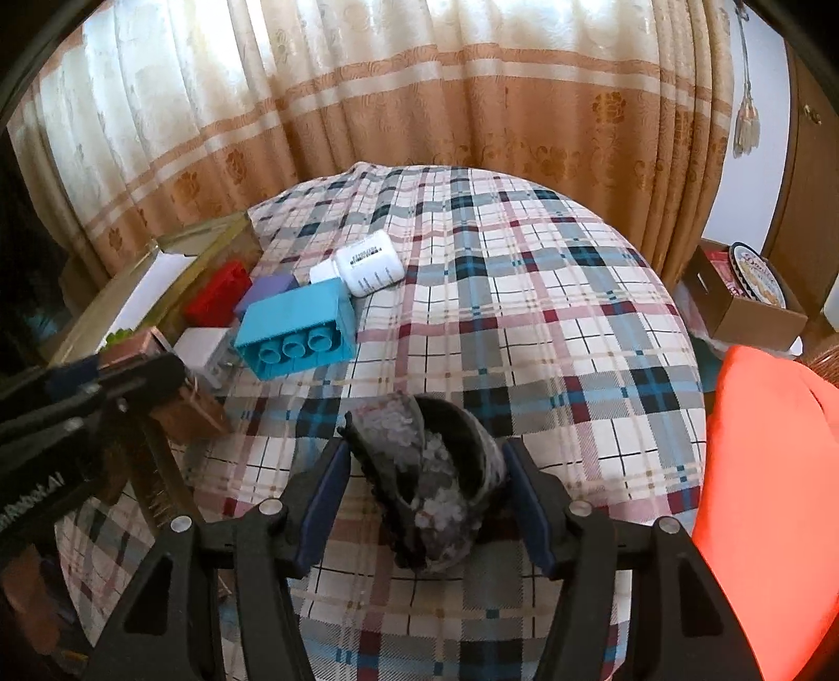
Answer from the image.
Q1. How much jaw opening does the dark speckled hair clip require?
A. 82 mm
B. 46 mm
C. 26 mm
A1. B

Q2. Find the distance between the dark speckled hair clip and the camera.
A. 203 mm
B. 45 mm
C. 21 mm
D. 96 mm
A2. D

